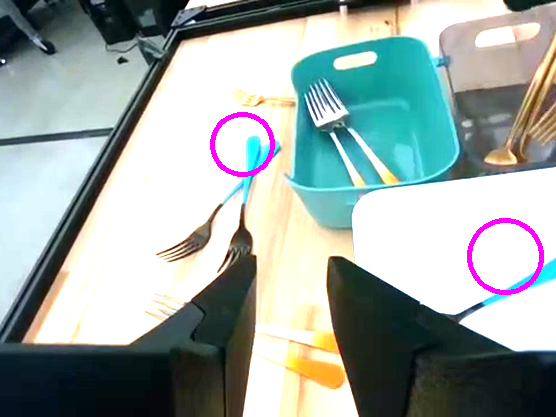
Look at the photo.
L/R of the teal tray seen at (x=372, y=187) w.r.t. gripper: right
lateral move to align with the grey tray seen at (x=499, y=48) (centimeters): right 23.9
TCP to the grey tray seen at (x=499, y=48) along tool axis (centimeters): 33.5
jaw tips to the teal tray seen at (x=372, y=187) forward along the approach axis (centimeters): 18.7
